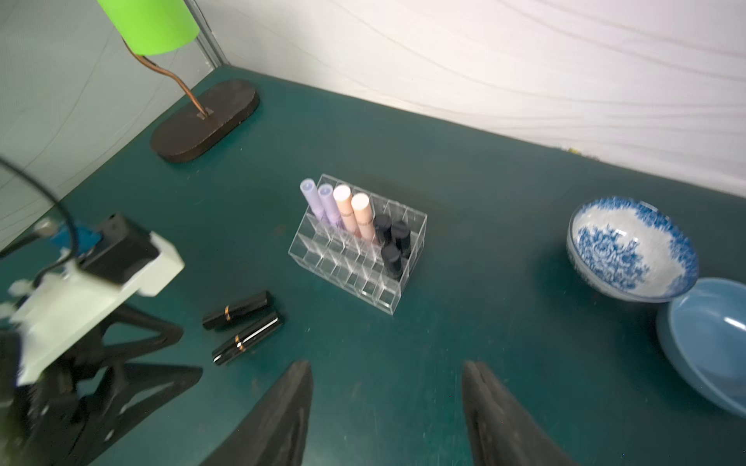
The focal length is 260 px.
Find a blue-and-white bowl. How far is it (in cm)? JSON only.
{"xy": [630, 250], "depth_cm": 30.7}
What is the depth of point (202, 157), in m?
0.49
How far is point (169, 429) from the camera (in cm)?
28.2
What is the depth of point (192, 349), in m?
0.32
